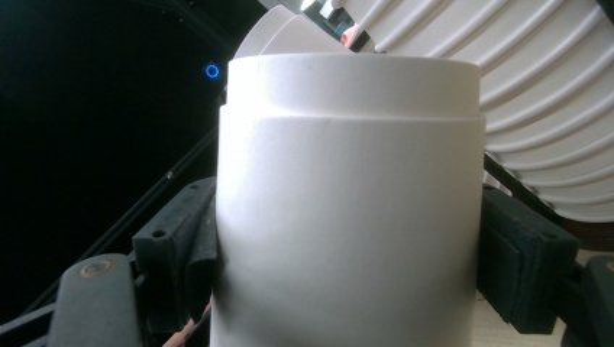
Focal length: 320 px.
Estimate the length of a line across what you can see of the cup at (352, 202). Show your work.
Real size ≈ 6.1 cm
Edges: (216, 198), (478, 207)
Apparent size = √((478 − 216)² + (207 − 198)²) = 262 px
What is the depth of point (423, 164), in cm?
6.1
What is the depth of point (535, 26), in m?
0.116
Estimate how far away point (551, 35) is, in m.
0.117
